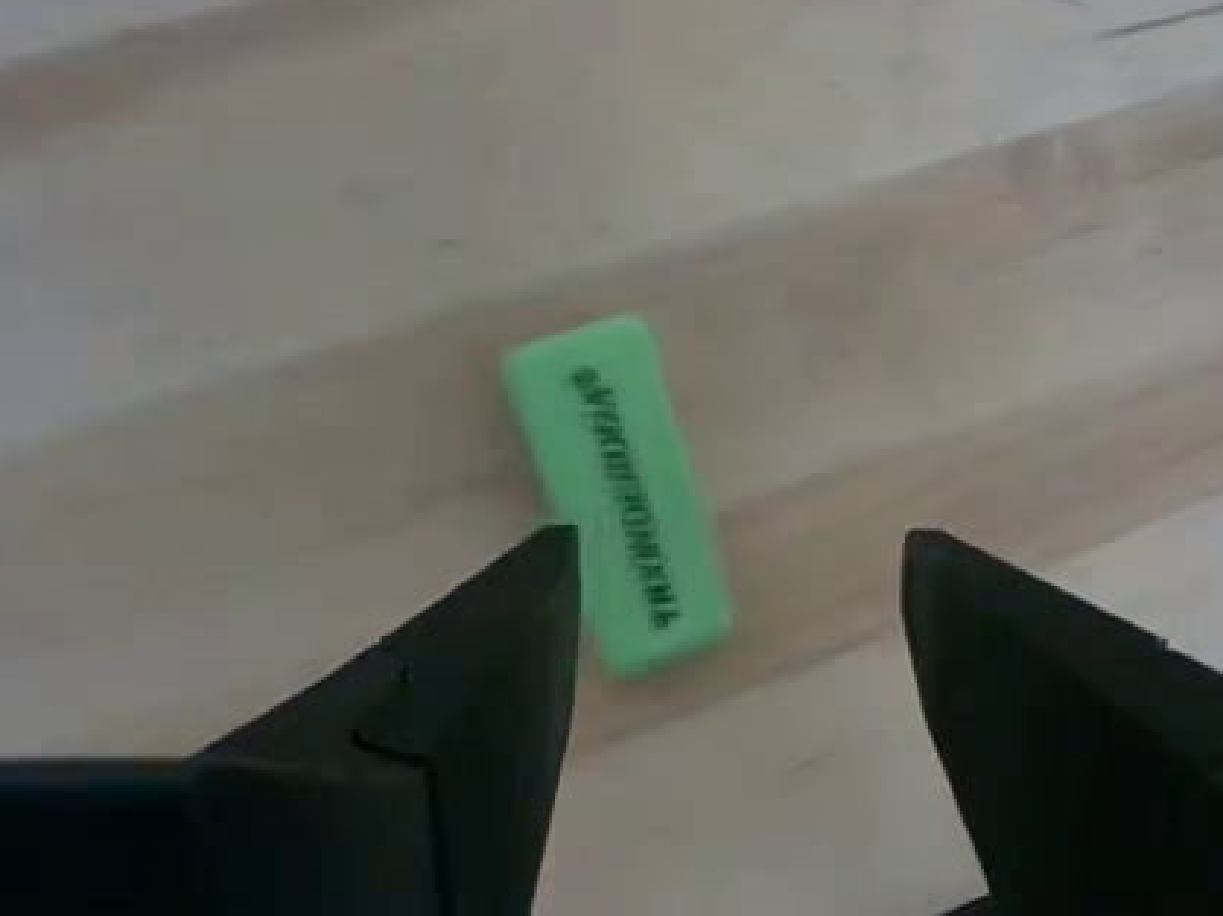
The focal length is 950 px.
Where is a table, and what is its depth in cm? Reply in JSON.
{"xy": [1116, 214], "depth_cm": 15.9}
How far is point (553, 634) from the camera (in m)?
0.089
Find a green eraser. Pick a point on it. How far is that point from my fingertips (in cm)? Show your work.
Where the fingertips would meet: pixel (743, 564), depth: about 11.0 cm
Green eraser: pixel (623, 491), depth: about 14.3 cm
Ahead = object depth - fingertip depth = 14.3 - 11.0 = 3.3 cm
Right of the fingertips: about -1.5 cm
Down from the fingertips: about -0.5 cm
Distance = sqrt(ahead^2 + right^2 + down^2) = sqrt(3.3^2 + (-1.5)^2 + (-0.5)^2) = 3.7 cm
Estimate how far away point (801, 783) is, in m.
0.171
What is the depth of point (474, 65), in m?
0.131
